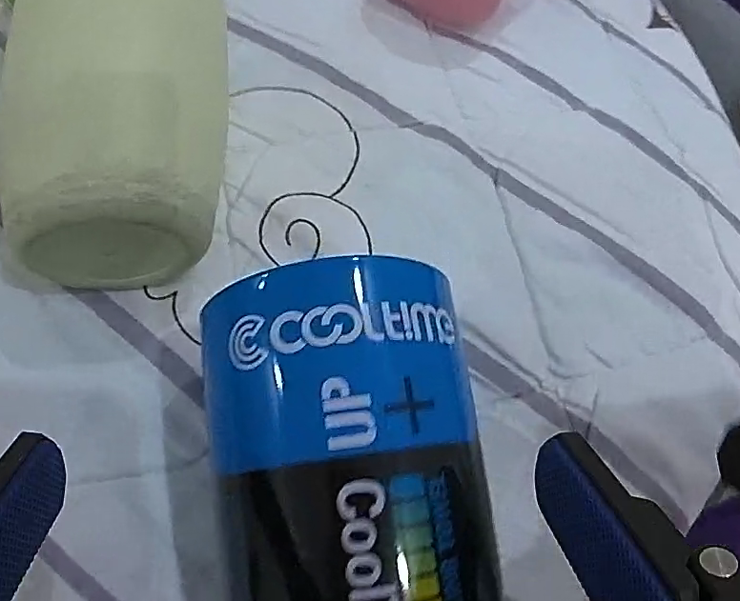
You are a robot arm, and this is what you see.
| camera-to-green cup distance | 13 centimetres |
| the can near (358, 512)/the spot at (666, 200) farther from lens | the spot at (666, 200) |
| depth order the spot at (721, 75) vs the spot at (708, 350) - farther | the spot at (721, 75) |
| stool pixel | no stool in view |
| farther from viewpoint the spot at (656, 592) vs the spot at (672, 397) | the spot at (672, 397) |
